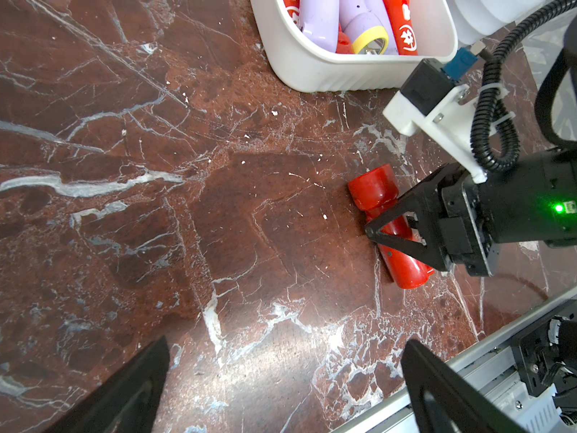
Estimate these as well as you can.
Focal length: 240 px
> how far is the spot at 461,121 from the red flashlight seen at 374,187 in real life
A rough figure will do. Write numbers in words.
Nine centimetres.
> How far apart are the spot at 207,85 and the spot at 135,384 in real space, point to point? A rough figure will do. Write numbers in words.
Twenty-three centimetres.
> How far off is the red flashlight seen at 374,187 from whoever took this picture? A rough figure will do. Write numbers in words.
Twenty-five centimetres.
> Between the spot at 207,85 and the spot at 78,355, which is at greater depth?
The spot at 207,85.
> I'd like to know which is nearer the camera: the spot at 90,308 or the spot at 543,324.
The spot at 90,308.
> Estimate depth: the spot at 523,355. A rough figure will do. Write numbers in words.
Thirty-three centimetres.
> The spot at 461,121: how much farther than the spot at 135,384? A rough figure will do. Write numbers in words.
Ten centimetres.
